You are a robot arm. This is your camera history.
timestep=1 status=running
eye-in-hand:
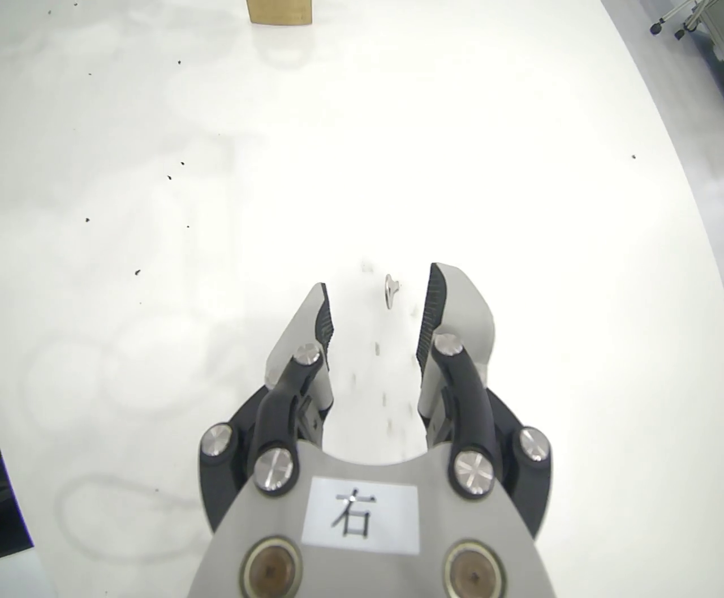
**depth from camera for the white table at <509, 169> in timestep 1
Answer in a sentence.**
The camera is 19.5 centimeters from the white table at <509, 169> in timestep 1.

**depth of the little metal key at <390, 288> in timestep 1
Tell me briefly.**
17.0 centimeters from the camera.

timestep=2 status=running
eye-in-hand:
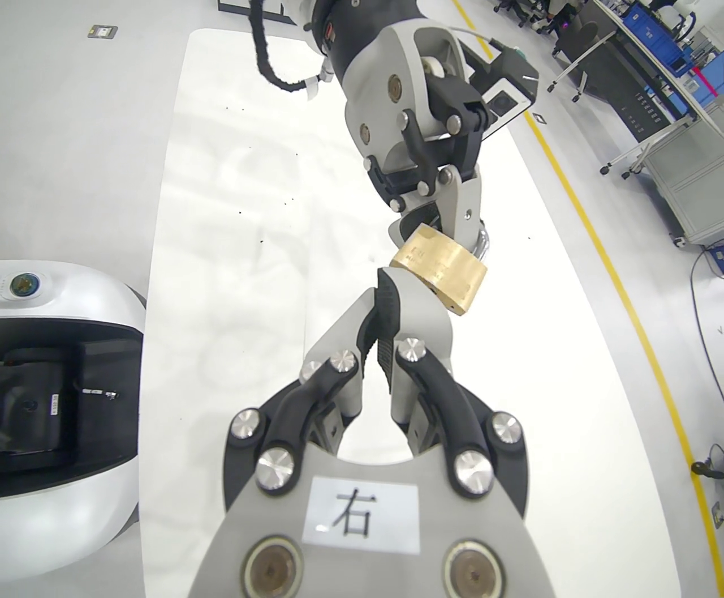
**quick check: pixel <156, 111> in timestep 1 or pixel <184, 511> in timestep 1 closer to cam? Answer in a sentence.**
It's pixel <184, 511> in timestep 1.

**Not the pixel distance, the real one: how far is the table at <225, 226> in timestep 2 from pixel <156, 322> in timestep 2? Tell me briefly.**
Estimated: 12.6 centimeters.

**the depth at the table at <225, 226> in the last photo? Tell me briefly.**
Roughly 30.9 centimeters from the viewpoint.

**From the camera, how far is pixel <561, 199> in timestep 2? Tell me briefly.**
About 180.5 centimeters.

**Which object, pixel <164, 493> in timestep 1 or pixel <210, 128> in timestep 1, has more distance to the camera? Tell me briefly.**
Probably pixel <210, 128> in timestep 1.

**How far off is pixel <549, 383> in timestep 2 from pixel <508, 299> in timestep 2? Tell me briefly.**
11.7 centimeters

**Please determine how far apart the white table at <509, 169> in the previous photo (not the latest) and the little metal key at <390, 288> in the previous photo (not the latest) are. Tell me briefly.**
Roughly 12.8 centimeters.

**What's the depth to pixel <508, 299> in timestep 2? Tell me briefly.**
Depth: 36.7 centimeters.

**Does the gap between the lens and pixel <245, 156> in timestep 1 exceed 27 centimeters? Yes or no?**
No.

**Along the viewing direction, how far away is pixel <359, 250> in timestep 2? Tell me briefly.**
33.9 centimeters, roughly.

